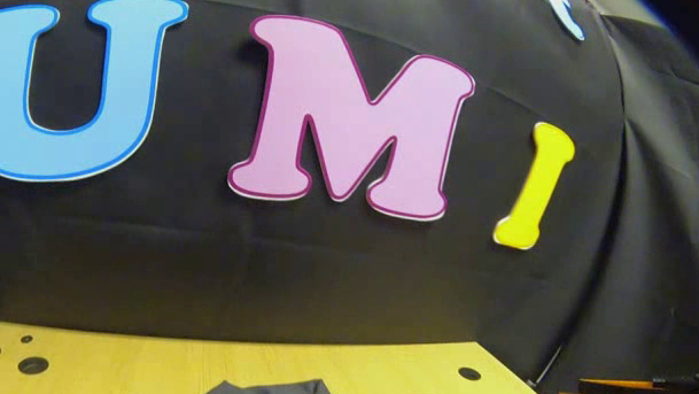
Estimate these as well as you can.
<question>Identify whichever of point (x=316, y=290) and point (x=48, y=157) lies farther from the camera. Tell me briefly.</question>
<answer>Of point (x=316, y=290) and point (x=48, y=157), the more distant from the viewpoint is point (x=316, y=290).</answer>
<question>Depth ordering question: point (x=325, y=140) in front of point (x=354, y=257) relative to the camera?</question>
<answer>yes</answer>
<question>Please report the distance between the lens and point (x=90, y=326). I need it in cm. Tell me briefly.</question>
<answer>The distance from the camera to point (x=90, y=326) is 48 centimetres.</answer>
